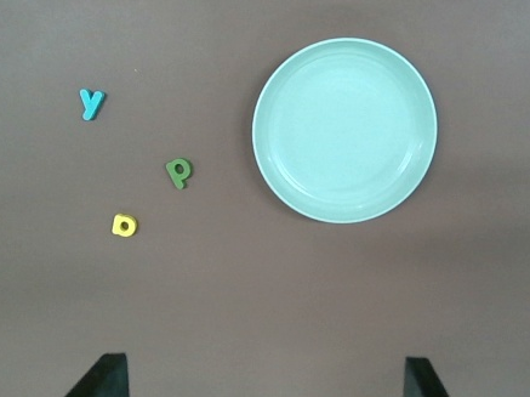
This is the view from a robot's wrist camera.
- What's the left-right separation from the fingertips to the plate at (345, 128)? No need to be exact. Answer in a sentence.
- It's 6cm right.
- Is the plate at (345, 128) still farther away than 20cm along the line the tool tip is pointing? True or false?
- True.
- Point the gripper at the plate at (345, 128): going by the camera picture, up or down? Tell me briefly.
- Up, in its own frame.
